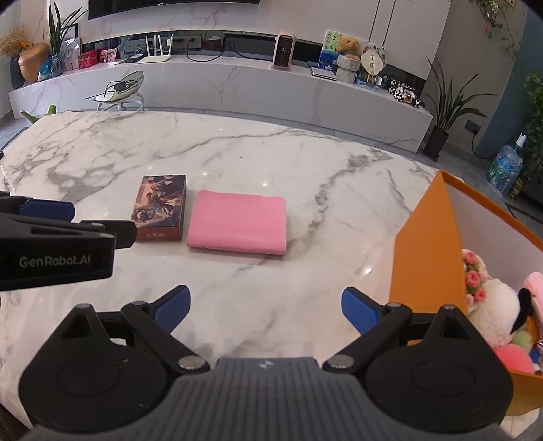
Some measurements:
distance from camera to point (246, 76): 123 cm.
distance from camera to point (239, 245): 25 cm.
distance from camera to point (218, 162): 36 cm.
